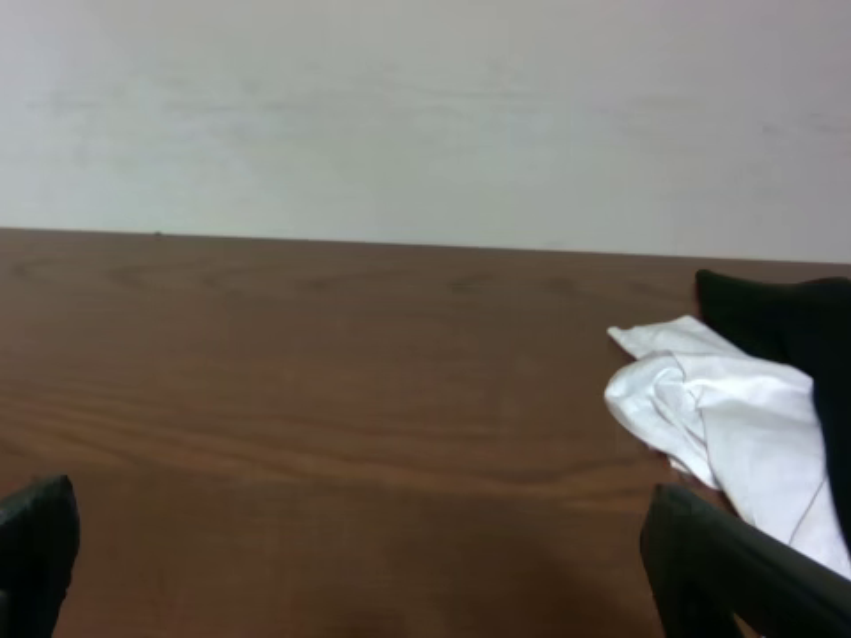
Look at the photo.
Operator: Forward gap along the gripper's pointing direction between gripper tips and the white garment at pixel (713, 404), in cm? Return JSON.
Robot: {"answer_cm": 22.8}
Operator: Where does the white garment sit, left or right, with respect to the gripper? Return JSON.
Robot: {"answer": "right"}
